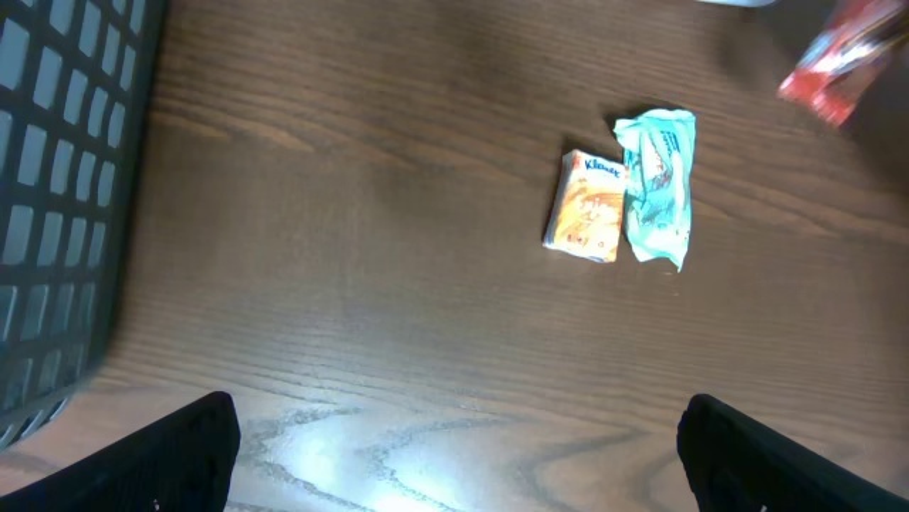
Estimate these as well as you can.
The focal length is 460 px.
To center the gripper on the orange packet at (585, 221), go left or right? To center on the orange packet at (585, 221), the arm must translate right.
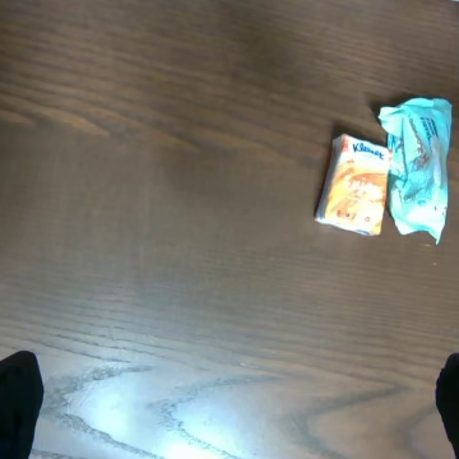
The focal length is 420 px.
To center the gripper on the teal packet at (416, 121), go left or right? To center on the teal packet at (416, 121), the arm must translate right.
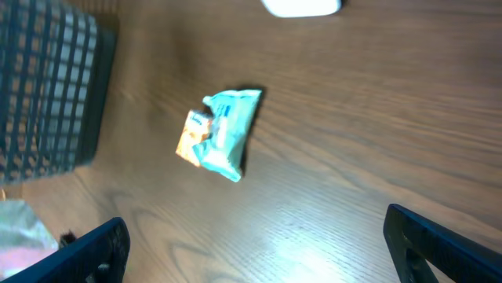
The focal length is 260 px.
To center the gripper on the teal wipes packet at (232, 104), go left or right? To center on the teal wipes packet at (232, 104), the arm must translate left.
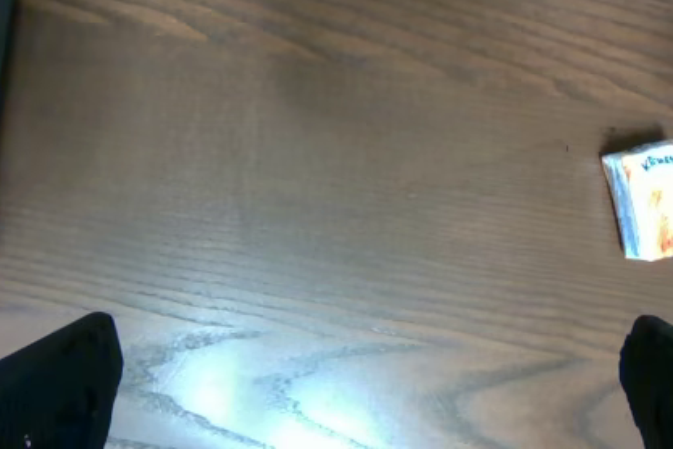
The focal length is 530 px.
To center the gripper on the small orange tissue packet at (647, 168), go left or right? To center on the small orange tissue packet at (647, 168), the arm must translate right.
